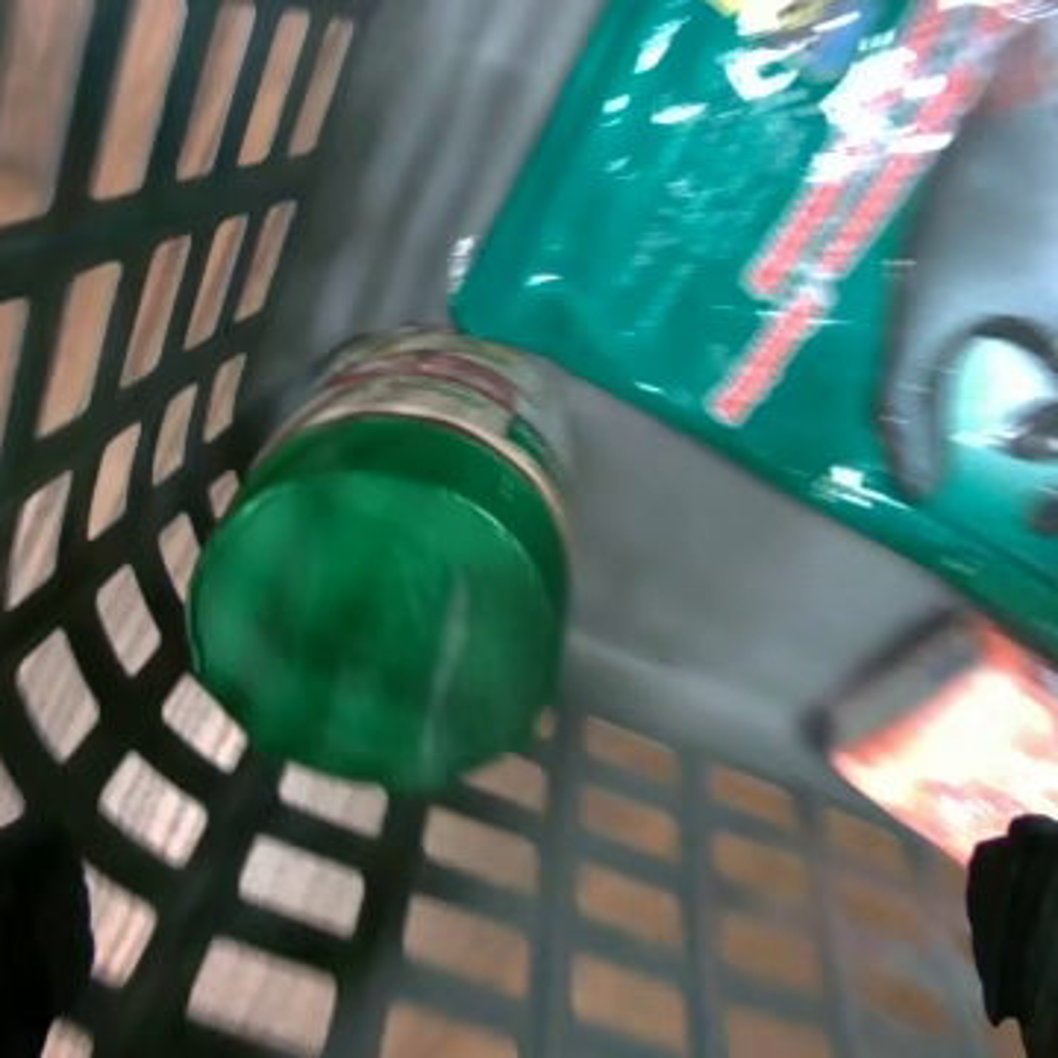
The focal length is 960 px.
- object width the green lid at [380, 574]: 6.0 centimeters
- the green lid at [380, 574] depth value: 15.5 centimeters
